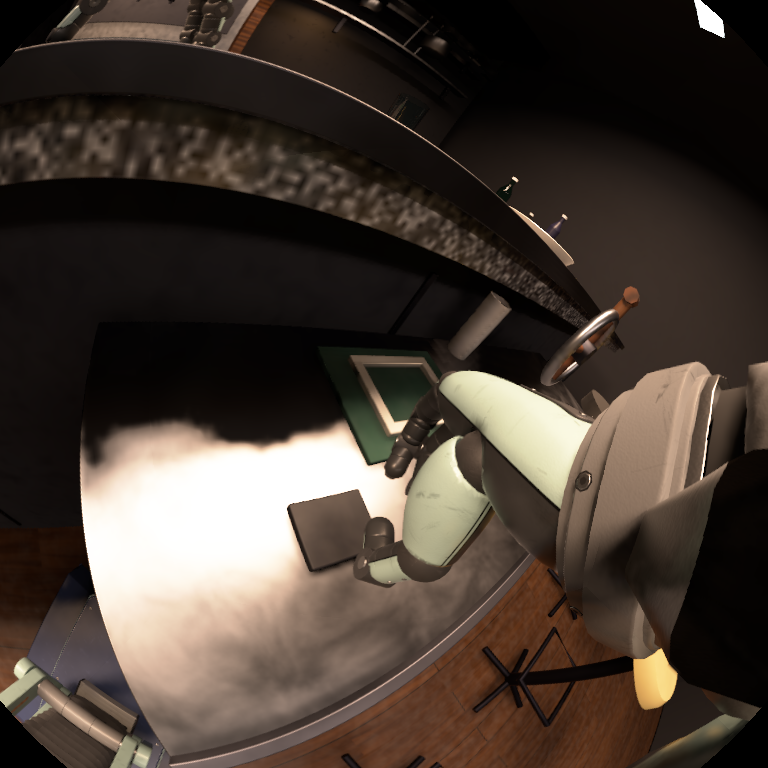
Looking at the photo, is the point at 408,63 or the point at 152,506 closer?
the point at 152,506

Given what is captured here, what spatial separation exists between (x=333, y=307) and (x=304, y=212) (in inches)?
5.62

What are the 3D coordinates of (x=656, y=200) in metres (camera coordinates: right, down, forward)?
(2.381, -1.603, 1.478)

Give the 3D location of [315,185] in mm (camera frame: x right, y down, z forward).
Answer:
(-45, -130, 163)

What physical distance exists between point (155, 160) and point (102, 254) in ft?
0.471

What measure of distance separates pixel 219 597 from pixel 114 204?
0.301 m

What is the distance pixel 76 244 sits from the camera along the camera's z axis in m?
0.140

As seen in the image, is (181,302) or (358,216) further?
(181,302)

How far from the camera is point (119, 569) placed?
10.2cm

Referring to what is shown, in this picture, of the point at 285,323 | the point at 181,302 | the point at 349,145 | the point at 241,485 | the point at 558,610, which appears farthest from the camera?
the point at 558,610

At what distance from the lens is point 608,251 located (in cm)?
195.1

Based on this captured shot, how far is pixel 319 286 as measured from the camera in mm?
336

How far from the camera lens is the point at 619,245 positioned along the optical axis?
1859 millimetres

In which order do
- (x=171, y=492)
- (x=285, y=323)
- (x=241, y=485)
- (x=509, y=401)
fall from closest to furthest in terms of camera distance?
(x=509, y=401)
(x=171, y=492)
(x=241, y=485)
(x=285, y=323)

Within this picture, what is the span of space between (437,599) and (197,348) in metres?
0.301

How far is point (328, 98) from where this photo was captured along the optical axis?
104 mm

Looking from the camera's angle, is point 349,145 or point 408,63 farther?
point 408,63

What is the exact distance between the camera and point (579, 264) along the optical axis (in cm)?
218.5

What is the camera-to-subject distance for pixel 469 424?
94mm

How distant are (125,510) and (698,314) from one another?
3.024 meters

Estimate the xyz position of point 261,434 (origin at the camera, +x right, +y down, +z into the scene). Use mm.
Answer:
(-97, 40, 222)

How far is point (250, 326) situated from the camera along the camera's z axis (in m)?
0.290

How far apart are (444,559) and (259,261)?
298 millimetres
